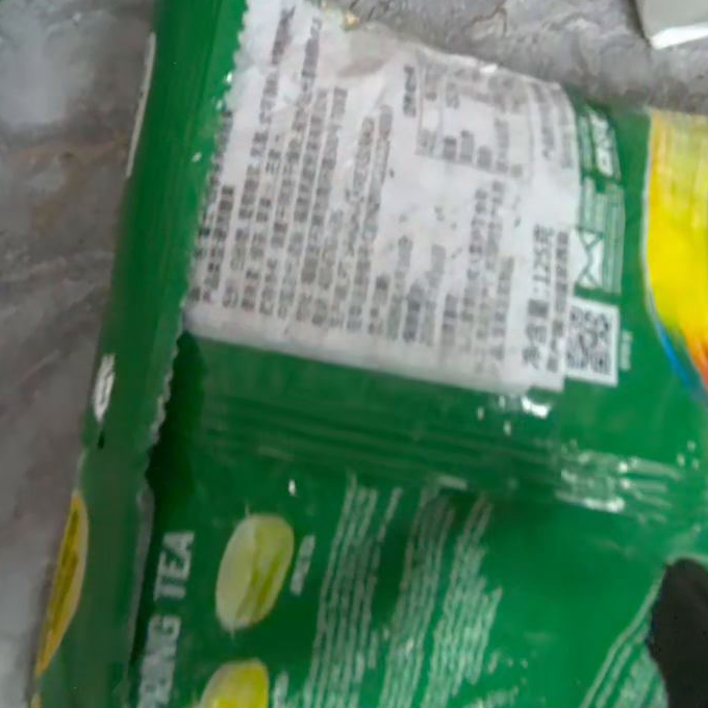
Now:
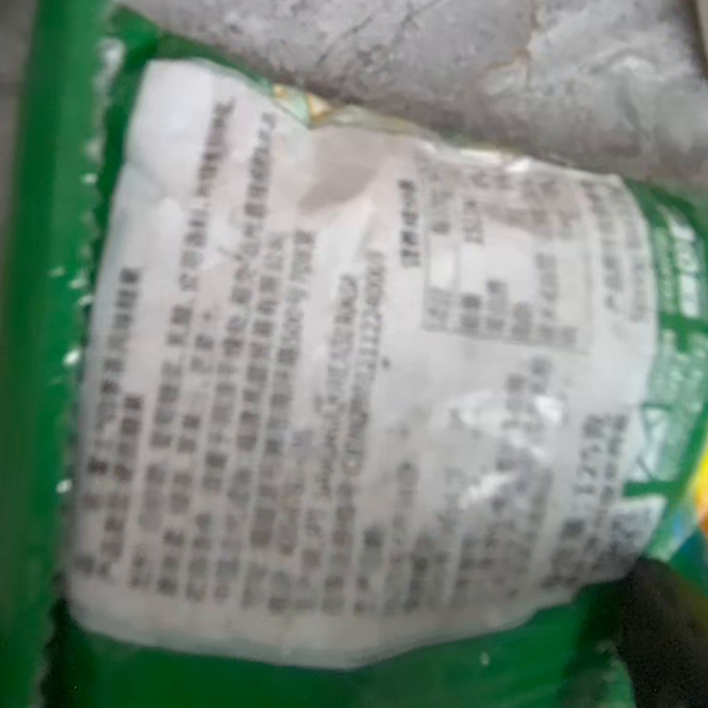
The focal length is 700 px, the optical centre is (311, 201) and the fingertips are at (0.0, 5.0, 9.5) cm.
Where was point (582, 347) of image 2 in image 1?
[526, 178]
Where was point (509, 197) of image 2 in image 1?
[479, 86]
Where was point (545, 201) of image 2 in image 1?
[503, 90]
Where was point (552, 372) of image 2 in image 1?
[506, 191]
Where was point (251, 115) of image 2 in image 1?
[305, 18]
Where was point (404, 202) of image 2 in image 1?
[407, 78]
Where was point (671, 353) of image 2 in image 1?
[592, 193]
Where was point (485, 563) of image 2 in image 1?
[466, 317]
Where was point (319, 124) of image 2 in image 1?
[352, 28]
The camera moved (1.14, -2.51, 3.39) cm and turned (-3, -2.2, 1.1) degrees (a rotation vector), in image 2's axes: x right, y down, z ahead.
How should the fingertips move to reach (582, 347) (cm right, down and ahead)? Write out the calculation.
Match in image 1: (526, 178)
Lens distortion: small
With the camera's turn undone = (526, 178) rotated by (3, 2.2, -1.1) degrees = (556, 136)
Shift in y = 136 - 347 = -211 px
Pixels from centre = 136 - 201 = -65 px
Depth = (focal length * move down - pixels from centre * move ahead) / shift = (700 * (-2.51) - (-65) * 3.39) / (-211) = (-1757 - (-220.35)) / (-211) = -1536.65 / (-211) = 7.3 cm
Right of the camera = (x - centre x) * depth / focal length = (582 - 311) * 7.3 / 700 = 2.8 cm
Down from the camera = (y - centre y) * depth / focal length = (347 - 201) * 7.3 / 700 = 1.5 cm
From the fingertips = (right, down, depth) - fingertips = (2.8, 1.5, 7.3) - (0.0, 5.0, 9.5) = (2.8, -3.5, -2.2) cm
Between the fingers? no
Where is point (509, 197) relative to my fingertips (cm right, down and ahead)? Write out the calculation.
Match in image 1: (479, 86)
Lens distortion: small
With the camera's turn undone = (479, 86) rotated by (3, 2.2, -1.1) degrees = (507, 43)
Shift in y = 43 - 197 = -154 px
Pixels from centre = 43 - 201 = -158 px
Depth = (focal length * move down - pixels from centre * move ahead) / shift = (700 * (-2.51) - (-158) * 3.39) / (-154) = (-1757 - (-535.62)) / (-154) = -1221.38 / (-154) = 7.9 cm
Right of the camera = (x - centre x) * depth / focal length = (509 - 311) * 7.9 / 700 = 2.2 cm
Down from the camera = (y - centre y) * depth / focal length = (197 - 201) * 7.9 / 700 = 0.0 cm
From the fingertips = (right, down, depth) - fingertips = (2.2, 0.0, 7.9) - (0.0, 5.0, 9.5) = (2.2, -5.0, -1.6) cm
Between the fingers? no
